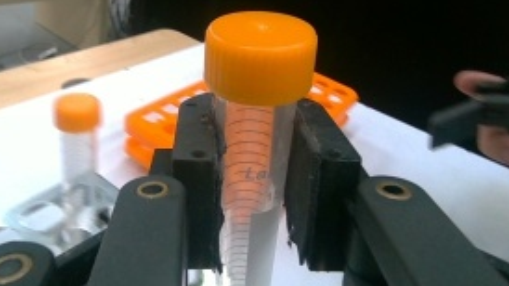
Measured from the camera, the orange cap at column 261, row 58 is 7.8 cm away.
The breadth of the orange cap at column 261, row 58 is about 2.3 cm.
